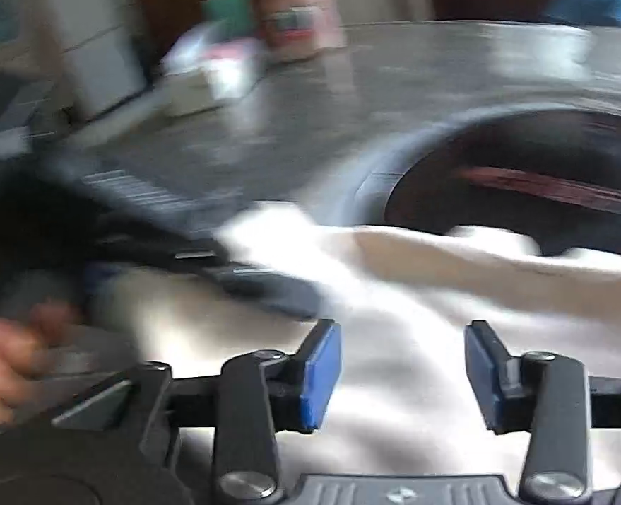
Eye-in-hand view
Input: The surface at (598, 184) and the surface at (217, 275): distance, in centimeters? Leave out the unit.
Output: 24.1
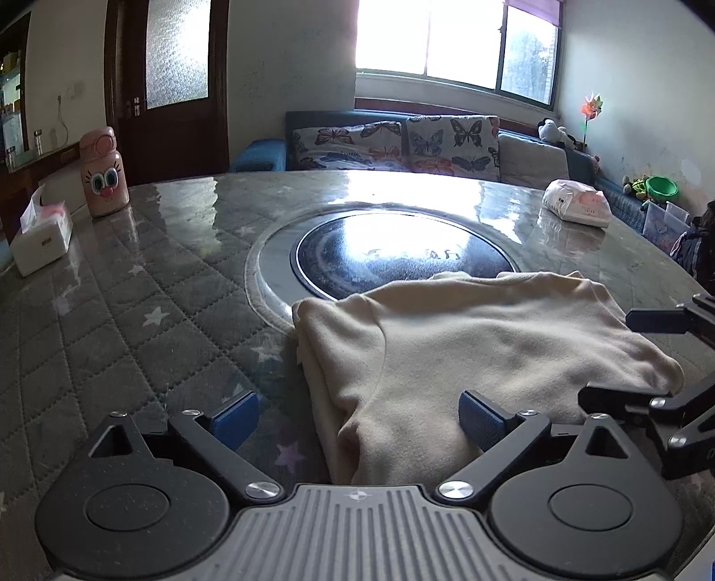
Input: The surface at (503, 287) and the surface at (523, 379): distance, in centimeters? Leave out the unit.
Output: 10.4
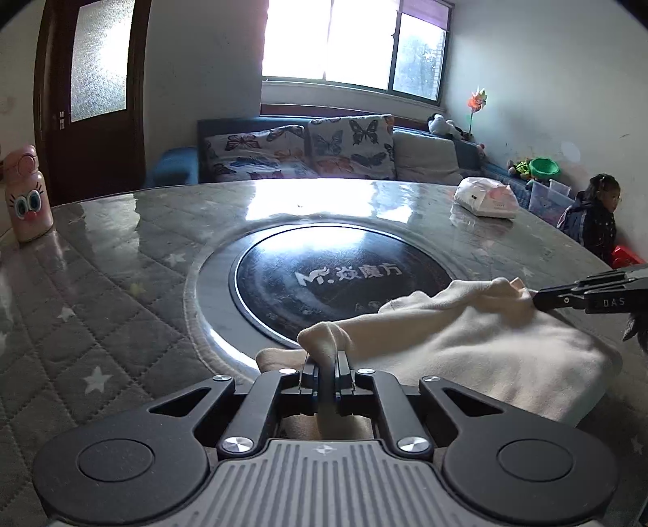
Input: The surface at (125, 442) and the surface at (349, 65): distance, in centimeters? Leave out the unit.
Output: 308.8
